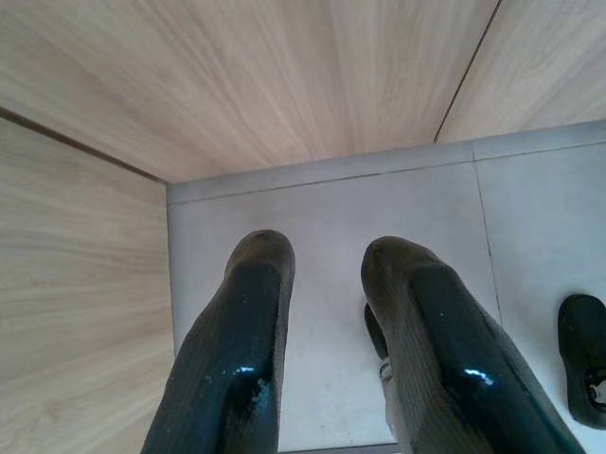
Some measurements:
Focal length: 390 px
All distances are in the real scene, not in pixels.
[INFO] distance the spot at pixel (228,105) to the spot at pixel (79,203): 24.2 centimetres
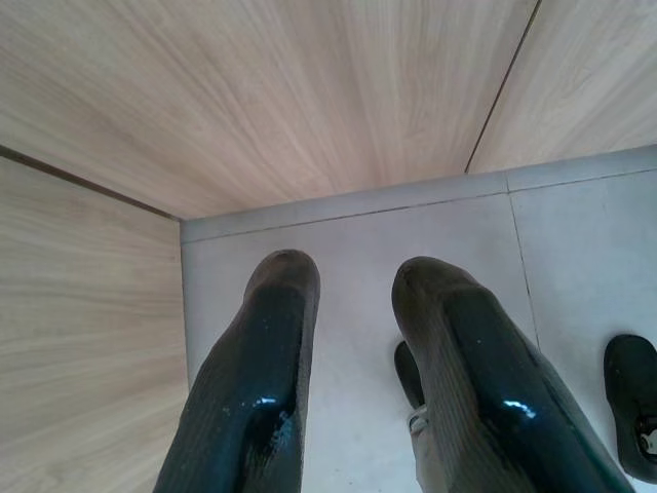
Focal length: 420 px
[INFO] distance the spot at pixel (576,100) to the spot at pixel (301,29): 31.1 centimetres
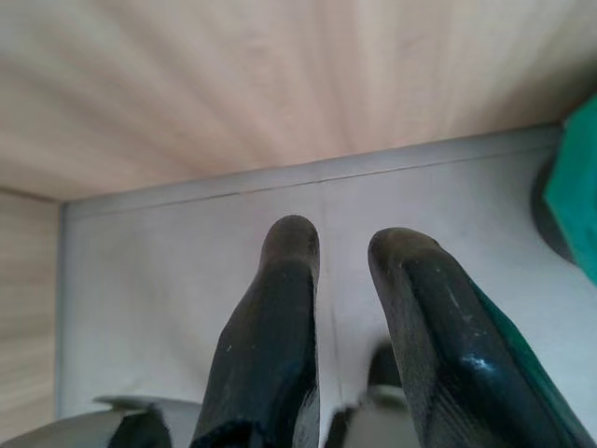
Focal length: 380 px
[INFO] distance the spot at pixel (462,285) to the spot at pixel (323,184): 62.6 centimetres
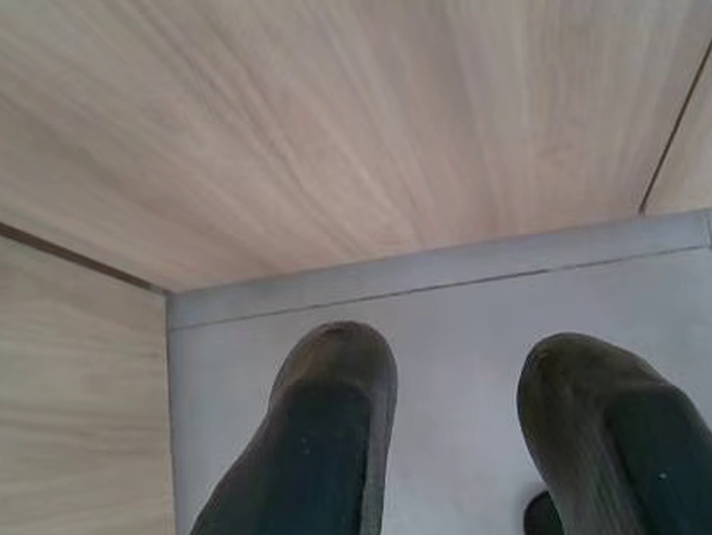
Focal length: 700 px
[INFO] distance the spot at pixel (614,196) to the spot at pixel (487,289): 16.6 centimetres
